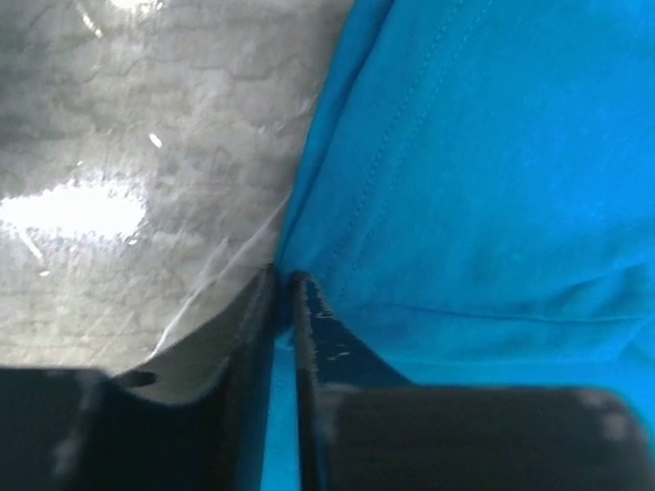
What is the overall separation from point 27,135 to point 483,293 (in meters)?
0.136

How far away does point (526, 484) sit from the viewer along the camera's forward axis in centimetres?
3.1

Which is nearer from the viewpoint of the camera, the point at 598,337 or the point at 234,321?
the point at 234,321

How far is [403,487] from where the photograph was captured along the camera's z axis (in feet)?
0.101

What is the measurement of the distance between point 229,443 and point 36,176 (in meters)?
0.093

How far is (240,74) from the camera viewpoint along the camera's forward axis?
0.129 metres

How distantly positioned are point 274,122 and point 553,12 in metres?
0.077

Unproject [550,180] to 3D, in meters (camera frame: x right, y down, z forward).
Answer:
(0.065, -0.019, 0.158)

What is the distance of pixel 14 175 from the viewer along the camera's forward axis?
0.422 ft

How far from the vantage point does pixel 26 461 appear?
3.1cm

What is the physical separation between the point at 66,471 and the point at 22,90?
0.384 feet

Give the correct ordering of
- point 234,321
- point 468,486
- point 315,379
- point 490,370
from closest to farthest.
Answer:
1. point 468,486
2. point 315,379
3. point 234,321
4. point 490,370

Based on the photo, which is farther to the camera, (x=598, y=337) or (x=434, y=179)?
(x=598, y=337)

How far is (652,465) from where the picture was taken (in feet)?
0.107

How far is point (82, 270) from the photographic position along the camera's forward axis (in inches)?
5.58

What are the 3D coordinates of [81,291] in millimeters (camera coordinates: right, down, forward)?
(-68, 13, 144)

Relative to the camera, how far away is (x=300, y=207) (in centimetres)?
14.7
